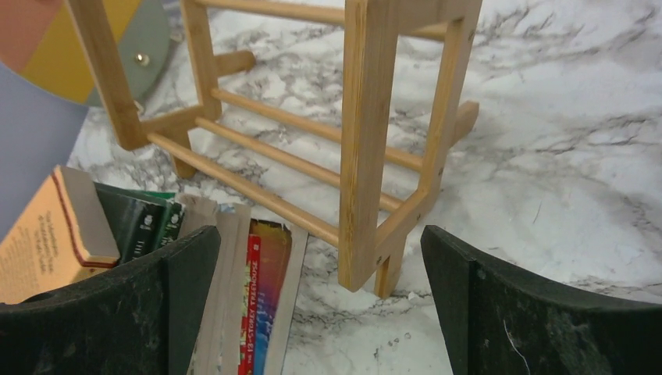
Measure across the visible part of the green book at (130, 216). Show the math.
Actual size ≈ 4.1 cm
Edges: (109, 223), (167, 205)
Apparent size = sqrt((167 - 109)^2 + (223 - 205)^2) = 61 px
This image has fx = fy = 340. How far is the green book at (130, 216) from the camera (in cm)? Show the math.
Depth = focal length * actual size / apparent size = 340 * 4.1 / 61 = 22.9 cm
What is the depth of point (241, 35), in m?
0.55
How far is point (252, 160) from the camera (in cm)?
46.7
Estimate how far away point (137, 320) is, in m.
0.09
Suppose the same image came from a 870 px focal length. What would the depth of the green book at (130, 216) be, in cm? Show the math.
Depth = focal length * actual size / apparent size = 870 * 4.1 / 61 = 58.5 cm
